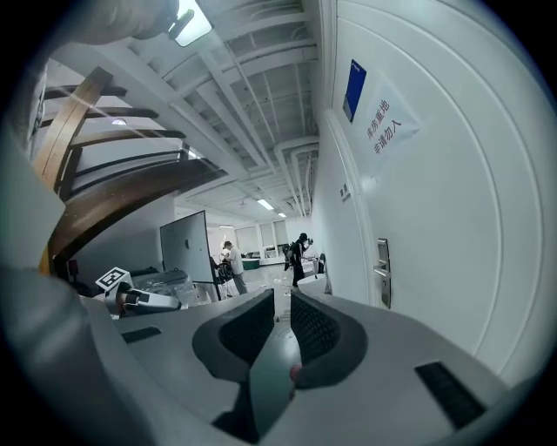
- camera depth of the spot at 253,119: 1.25 metres
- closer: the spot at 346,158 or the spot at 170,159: the spot at 346,158
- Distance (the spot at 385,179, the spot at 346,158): 0.37 metres
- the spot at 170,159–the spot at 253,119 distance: 2.42 metres
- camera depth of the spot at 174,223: 1.66 metres
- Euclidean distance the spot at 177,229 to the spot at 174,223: 0.12 metres
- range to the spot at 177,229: 1.63 metres
